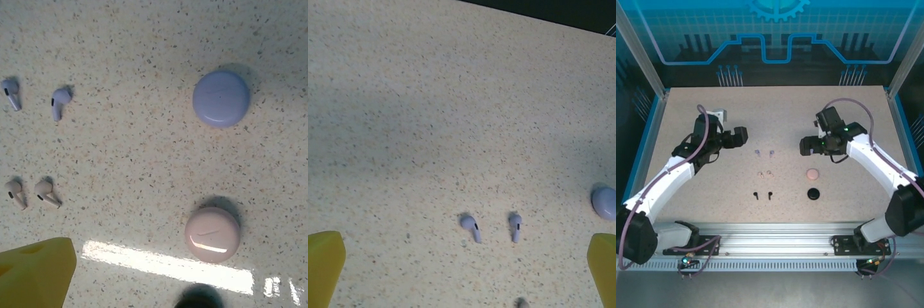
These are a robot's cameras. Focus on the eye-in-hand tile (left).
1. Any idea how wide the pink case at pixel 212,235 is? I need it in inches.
About 1.9 inches.
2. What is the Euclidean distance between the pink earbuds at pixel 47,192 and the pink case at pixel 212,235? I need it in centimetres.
Approximately 17.6 centimetres.
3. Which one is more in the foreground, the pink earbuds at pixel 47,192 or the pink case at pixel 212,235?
Going with the pink case.
